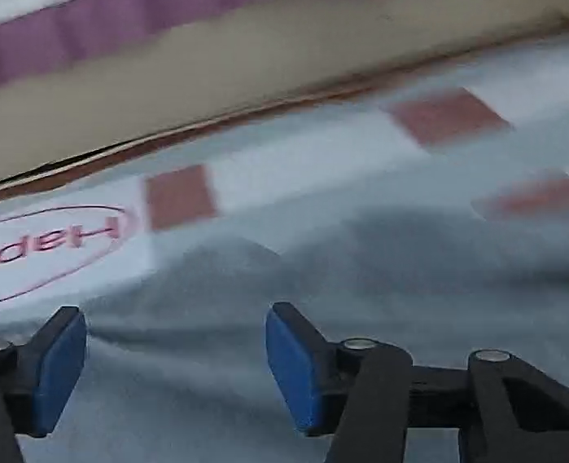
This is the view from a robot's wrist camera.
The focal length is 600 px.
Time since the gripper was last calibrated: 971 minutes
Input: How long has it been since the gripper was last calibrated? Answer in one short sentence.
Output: It has been 971 minutes since the last calibration.
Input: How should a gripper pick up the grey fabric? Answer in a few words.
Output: Pinch a raised fold gently.
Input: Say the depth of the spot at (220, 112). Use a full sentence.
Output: From the lens, the spot at (220, 112) is about 0.464m away.
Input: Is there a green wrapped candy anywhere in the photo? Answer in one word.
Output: No
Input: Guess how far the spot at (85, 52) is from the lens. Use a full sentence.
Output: Relative to the camera, the spot at (85, 52) sits at a depth of 0.403m.
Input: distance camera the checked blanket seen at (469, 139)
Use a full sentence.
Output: The checked blanket seen at (469, 139) appears at a camera distance of 0.389m.
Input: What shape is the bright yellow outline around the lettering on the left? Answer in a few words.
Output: It's a red oval, not yellow.
